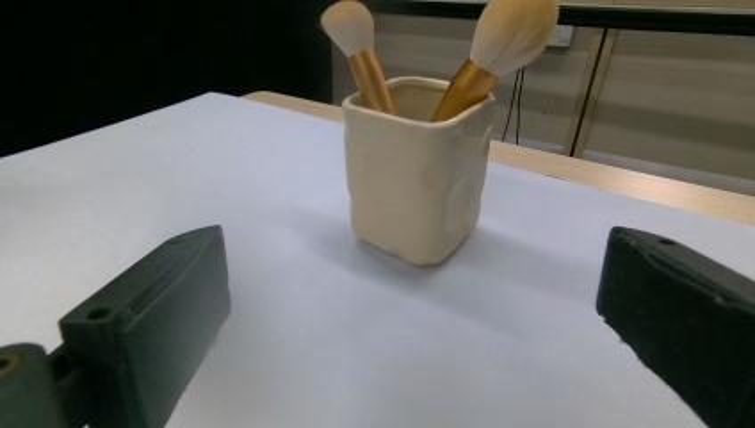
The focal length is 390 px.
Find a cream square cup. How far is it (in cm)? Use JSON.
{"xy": [415, 159], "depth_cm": 22.4}
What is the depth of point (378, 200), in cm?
25.9
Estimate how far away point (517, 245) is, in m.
0.295
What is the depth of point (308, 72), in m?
1.393
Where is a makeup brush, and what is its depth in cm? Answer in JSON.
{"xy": [515, 29], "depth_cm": 21.3}
